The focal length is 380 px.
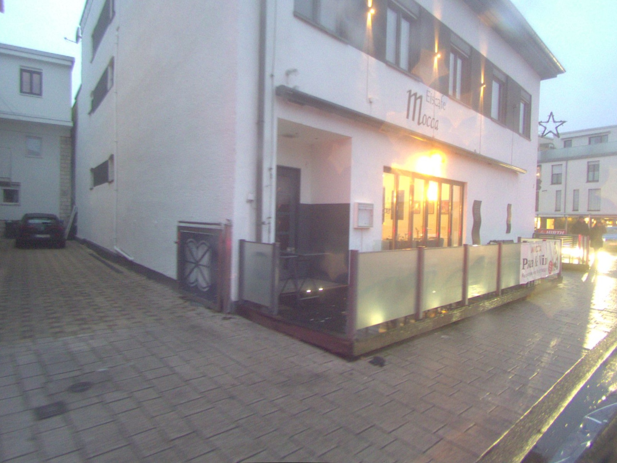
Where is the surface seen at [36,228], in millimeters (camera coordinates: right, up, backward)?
(-11224, 127, -15279)

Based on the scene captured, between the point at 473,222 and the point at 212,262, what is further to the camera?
the point at 473,222

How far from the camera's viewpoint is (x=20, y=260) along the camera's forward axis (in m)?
11.3

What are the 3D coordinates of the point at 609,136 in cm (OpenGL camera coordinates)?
(3465, 1060, -4577)

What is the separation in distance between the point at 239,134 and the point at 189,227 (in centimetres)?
211

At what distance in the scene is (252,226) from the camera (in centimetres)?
577

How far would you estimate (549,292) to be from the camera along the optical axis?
28.4ft

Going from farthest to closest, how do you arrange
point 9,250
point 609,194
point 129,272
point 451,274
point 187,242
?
1. point 609,194
2. point 9,250
3. point 129,272
4. point 187,242
5. point 451,274

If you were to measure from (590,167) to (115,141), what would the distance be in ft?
169

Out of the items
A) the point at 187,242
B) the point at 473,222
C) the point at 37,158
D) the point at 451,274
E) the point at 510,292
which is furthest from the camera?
the point at 37,158

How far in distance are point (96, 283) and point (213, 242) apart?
3906 mm

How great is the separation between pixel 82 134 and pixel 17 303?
15.5 metres

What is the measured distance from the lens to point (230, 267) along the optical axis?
218 inches

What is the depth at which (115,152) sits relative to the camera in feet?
39.3

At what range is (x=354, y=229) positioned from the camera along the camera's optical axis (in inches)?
297

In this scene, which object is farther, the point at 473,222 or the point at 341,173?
the point at 473,222

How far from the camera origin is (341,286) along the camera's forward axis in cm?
769

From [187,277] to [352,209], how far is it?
3312 millimetres

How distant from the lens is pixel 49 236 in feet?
51.1

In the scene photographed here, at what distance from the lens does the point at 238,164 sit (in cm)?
555

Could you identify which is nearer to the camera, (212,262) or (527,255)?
(212,262)

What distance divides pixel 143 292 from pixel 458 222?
8.87 meters

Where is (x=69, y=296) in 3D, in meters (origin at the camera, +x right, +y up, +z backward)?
(-4.14, -1.08, -6.44)
